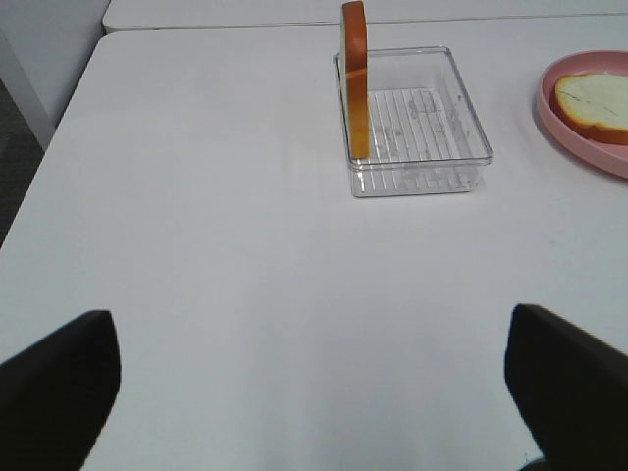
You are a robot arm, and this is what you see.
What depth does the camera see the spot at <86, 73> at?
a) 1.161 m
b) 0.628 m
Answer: b)
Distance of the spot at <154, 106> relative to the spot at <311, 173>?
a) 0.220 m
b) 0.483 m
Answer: a)
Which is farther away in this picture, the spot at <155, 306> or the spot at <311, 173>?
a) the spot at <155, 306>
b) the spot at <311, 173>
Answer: b)
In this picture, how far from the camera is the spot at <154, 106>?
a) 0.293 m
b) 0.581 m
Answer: b)
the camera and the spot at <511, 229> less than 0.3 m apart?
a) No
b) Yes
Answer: a)
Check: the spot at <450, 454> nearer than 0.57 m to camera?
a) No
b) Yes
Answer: b)
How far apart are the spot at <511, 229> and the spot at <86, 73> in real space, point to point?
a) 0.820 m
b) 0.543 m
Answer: b)
